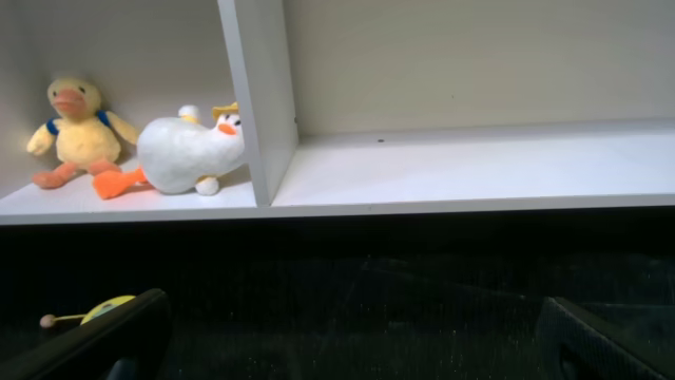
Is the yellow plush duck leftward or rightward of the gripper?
Left

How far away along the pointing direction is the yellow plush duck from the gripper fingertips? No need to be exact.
309mm

